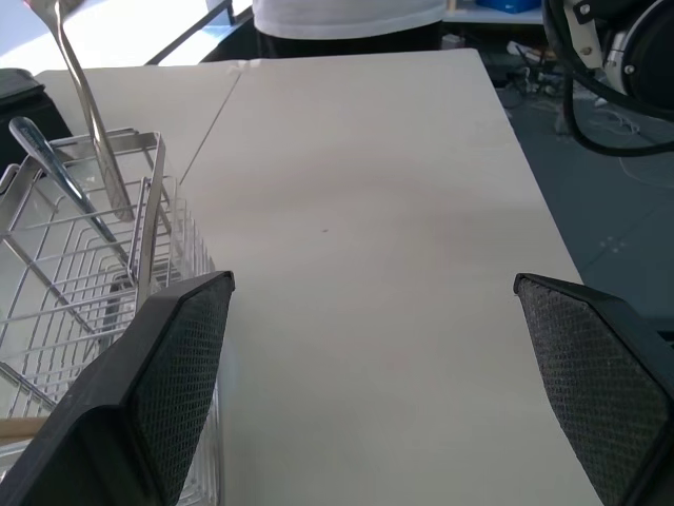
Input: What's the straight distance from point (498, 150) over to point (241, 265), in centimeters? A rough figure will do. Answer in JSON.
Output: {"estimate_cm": 31}
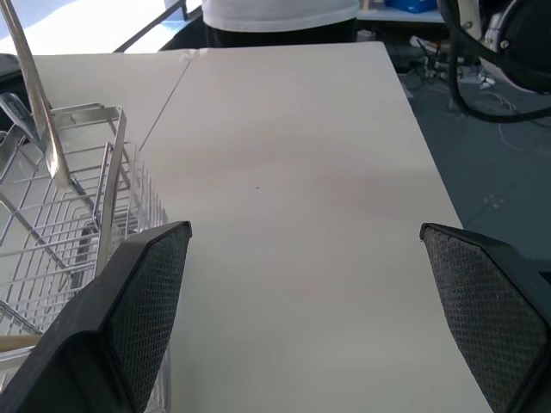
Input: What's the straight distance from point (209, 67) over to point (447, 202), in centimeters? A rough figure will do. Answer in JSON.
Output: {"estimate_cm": 50}
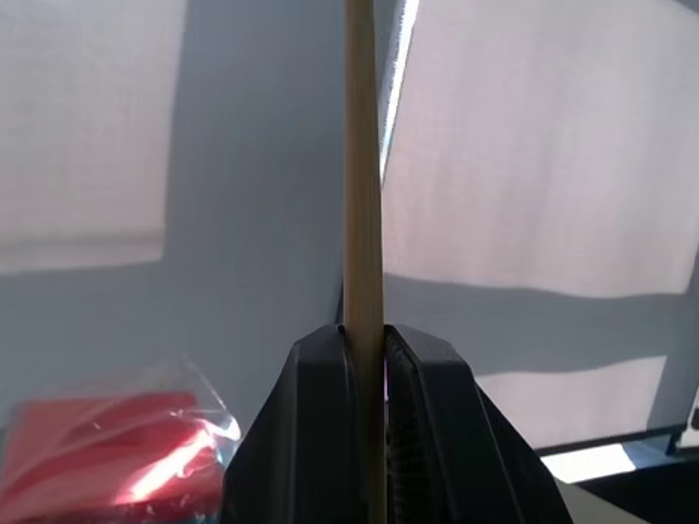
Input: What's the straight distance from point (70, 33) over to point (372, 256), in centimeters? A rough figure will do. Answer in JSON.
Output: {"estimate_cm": 66}
